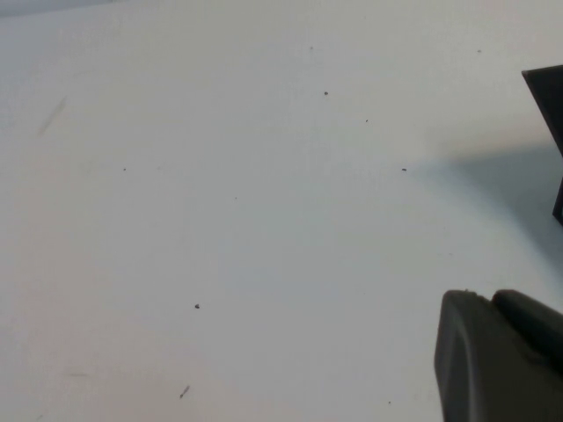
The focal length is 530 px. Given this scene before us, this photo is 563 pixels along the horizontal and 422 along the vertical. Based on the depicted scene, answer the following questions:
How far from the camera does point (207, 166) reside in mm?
366

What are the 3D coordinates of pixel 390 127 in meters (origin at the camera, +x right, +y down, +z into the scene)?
(0.077, -0.062, 0.367)

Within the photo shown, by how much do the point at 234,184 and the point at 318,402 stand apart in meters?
0.160

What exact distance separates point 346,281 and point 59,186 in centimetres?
21.2

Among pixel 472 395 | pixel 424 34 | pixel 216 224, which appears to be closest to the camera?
pixel 472 395

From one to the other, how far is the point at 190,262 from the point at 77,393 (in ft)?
0.290

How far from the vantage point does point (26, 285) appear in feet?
1.016

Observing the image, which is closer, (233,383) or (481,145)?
(233,383)

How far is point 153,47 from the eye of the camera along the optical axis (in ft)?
1.614

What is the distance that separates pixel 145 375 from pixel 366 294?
0.380ft

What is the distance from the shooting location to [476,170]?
12.70 inches

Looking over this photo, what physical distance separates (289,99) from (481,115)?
138 millimetres

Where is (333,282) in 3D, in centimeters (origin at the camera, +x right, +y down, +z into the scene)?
(2.9, 3.4, 28.0)

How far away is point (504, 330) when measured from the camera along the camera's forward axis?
8.7 centimetres

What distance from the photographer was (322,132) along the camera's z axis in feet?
1.230

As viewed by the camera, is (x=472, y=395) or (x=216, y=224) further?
(x=216, y=224)

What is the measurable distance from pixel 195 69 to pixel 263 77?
6.3cm

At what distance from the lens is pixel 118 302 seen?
292 mm

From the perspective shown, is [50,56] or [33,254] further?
[50,56]

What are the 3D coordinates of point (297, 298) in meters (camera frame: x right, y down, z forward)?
(0.010, 0.042, 0.276)

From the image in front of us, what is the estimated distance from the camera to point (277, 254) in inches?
11.79

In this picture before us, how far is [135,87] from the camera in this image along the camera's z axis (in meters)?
0.444

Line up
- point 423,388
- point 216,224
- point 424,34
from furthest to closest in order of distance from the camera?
point 424,34
point 216,224
point 423,388
